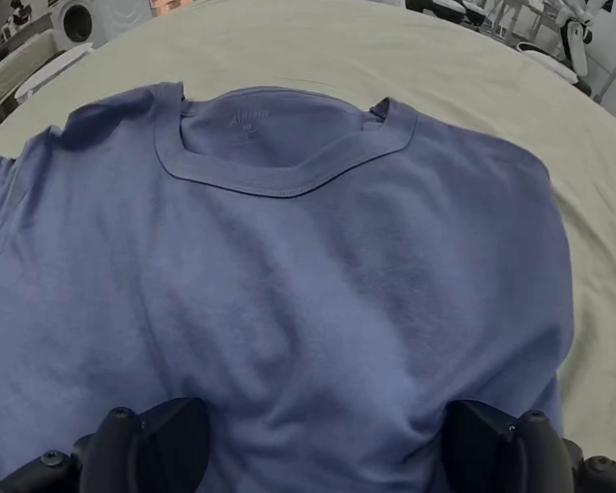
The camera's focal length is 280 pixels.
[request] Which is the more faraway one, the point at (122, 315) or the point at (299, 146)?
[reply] The point at (299, 146).
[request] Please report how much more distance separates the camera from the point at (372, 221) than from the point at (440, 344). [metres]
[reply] Approx. 0.032 metres.
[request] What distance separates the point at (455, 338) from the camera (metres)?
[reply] Approx. 0.130 metres.
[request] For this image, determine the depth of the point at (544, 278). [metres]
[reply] Approx. 0.140 metres.
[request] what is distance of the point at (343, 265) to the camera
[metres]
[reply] Approx. 0.154 metres.
